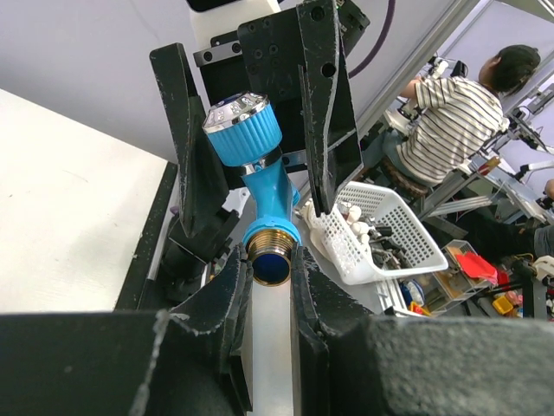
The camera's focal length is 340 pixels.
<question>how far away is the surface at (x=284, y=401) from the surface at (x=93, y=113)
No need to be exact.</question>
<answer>62cm</answer>
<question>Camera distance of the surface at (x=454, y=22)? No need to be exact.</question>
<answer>59cm</answer>
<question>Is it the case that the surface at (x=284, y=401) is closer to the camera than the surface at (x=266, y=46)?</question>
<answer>no</answer>
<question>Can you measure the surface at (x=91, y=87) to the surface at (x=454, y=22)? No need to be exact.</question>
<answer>67cm</answer>
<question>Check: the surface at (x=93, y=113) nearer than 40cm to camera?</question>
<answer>no</answer>
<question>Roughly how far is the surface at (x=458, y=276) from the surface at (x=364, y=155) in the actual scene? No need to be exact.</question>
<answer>104cm</answer>
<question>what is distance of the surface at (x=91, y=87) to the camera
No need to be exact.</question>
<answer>63cm</answer>
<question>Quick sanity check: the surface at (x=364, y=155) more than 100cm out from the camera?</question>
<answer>yes</answer>
